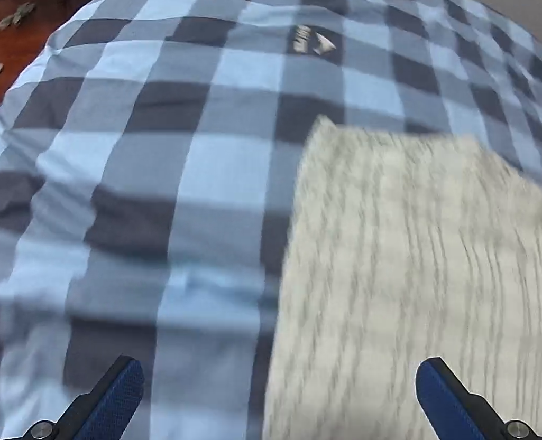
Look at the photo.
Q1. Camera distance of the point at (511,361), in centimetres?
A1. 24.1 cm

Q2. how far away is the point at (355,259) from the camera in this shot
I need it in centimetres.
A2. 24.6 cm

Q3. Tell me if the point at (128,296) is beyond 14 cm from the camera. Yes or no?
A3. yes

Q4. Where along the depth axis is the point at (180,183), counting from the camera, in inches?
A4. 11.2 in

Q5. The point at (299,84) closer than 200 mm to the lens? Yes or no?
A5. no

